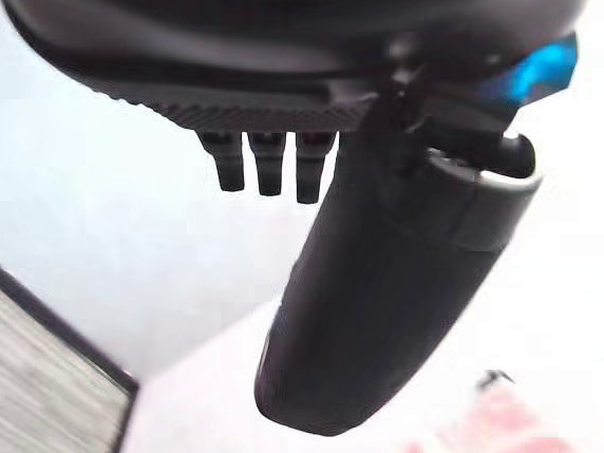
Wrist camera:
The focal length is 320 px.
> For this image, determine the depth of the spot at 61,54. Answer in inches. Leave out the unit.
2.1
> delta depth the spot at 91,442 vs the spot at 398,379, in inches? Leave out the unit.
34.2
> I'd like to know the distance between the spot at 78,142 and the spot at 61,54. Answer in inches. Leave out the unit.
40.3
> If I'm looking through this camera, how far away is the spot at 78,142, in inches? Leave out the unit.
34.1
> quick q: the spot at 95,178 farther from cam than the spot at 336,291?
yes
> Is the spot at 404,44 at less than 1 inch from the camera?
no
